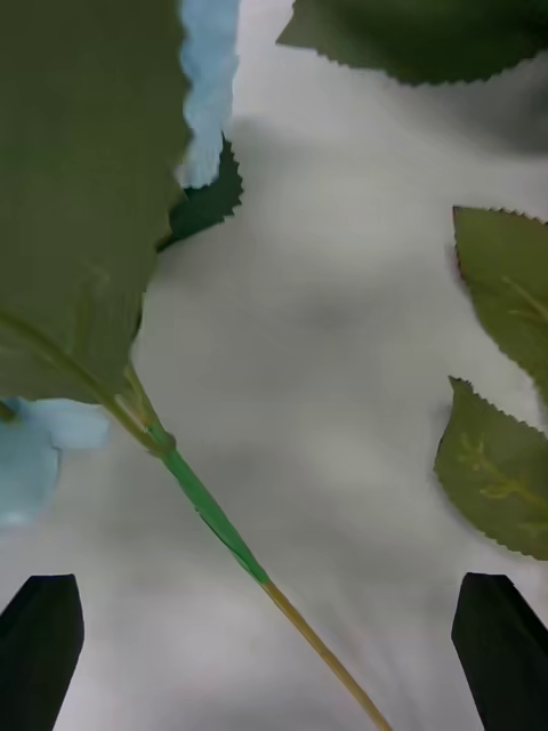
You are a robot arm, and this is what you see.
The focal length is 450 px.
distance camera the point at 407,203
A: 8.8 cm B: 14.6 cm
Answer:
B
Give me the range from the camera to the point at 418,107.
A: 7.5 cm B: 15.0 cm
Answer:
B
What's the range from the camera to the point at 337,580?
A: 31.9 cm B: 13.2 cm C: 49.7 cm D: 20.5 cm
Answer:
B
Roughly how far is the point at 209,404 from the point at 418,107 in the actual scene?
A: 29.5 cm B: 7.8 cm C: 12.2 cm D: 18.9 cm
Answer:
C
